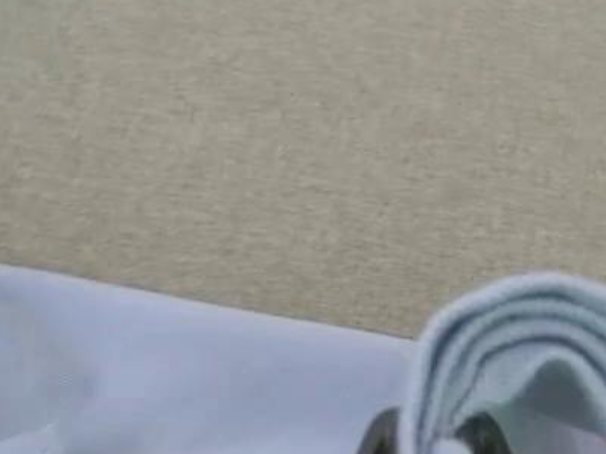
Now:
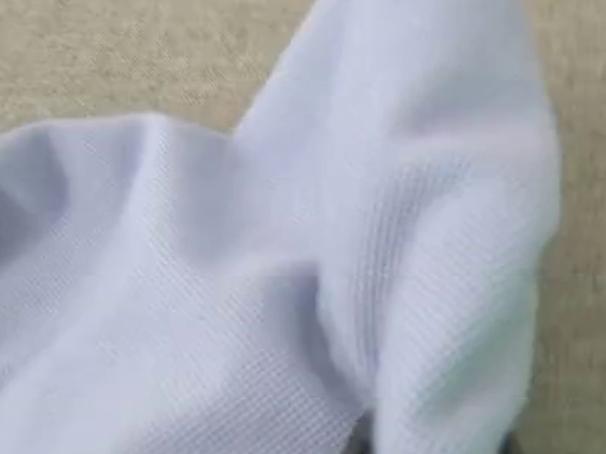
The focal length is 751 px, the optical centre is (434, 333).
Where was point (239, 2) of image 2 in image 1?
[76, 111]
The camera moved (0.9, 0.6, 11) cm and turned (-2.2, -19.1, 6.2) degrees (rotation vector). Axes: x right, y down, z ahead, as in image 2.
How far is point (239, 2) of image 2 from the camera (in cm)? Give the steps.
Match in image 1: (76, 111)
Lens distortion: small
Without the rotation = (76, 111) rotated by (2.2, 19.1, -6.2) degrees = (327, 126)
Shift in y = 126 - 2 = 124 px
Pixels from centre = 126 - 333 = -207 px
Depth = (focal length · move down - pixels from centre · move ahead) / shift = (751 · 0.6 - (-207) · 11) / 124 = (450.6 - (-2277)) / 124 = 2727.6 / 124 = 22.0 cm
